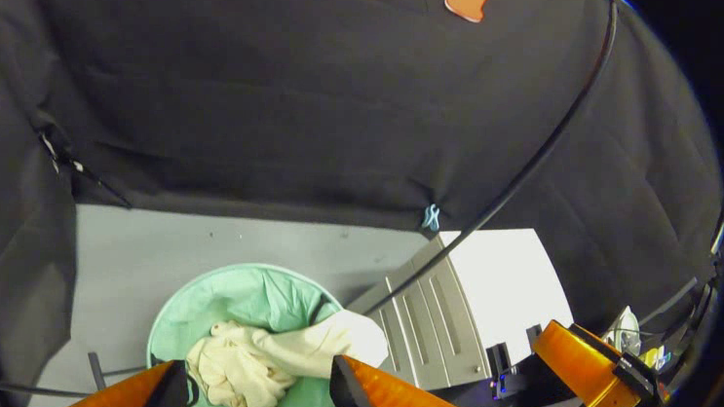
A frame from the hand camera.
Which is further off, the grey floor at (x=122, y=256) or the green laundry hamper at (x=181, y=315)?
grey floor
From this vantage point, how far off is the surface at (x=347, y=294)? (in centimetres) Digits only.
119.3
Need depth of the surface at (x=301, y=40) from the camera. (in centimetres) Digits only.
70.2
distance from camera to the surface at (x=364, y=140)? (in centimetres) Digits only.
107.9
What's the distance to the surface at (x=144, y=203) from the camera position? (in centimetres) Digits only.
100.6
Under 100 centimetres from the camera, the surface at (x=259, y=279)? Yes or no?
yes
